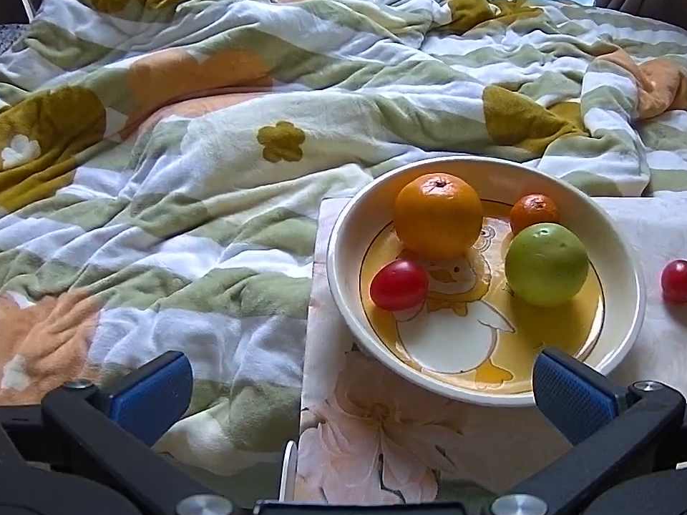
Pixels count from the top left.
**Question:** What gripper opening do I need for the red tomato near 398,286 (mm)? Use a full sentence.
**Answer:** The true width of the red tomato near 398,286 is 35 mm.

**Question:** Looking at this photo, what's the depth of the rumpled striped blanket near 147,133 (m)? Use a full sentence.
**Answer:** The estimated depth of the rumpled striped blanket near 147,133 from the camera is 0.744 m.

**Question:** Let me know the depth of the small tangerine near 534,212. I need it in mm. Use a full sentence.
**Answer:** The depth of the small tangerine near 534,212 is 341 mm.

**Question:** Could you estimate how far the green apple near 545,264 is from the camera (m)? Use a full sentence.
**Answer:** The distance between the lens and the green apple near 545,264 is 0.292 m.

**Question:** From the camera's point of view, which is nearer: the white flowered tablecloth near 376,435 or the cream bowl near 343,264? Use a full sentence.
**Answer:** Of the two, the white flowered tablecloth near 376,435 and the cream bowl near 343,264, the one nearest the camera is the white flowered tablecloth.

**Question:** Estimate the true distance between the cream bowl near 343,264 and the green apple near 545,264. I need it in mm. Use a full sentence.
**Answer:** The cream bowl near 343,264 and the green apple near 545,264 sit about 118 mm from each other.

